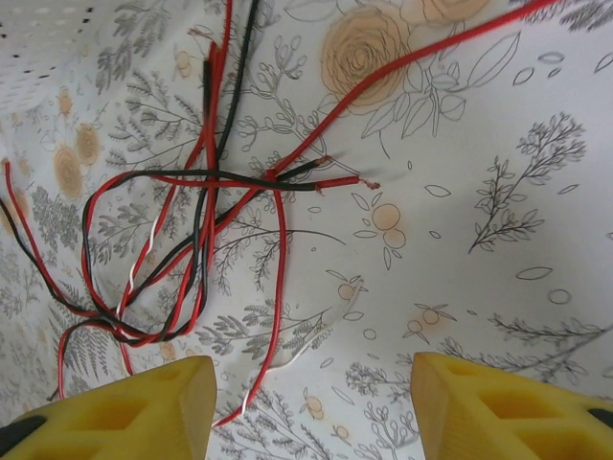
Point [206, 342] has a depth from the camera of 0.25 m.
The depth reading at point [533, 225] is 0.13 m.
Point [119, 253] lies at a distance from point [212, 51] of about 0.17 m.
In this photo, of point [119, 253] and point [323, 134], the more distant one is point [119, 253].
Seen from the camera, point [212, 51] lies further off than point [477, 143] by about 0.05 m.
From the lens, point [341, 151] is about 0.16 m away.
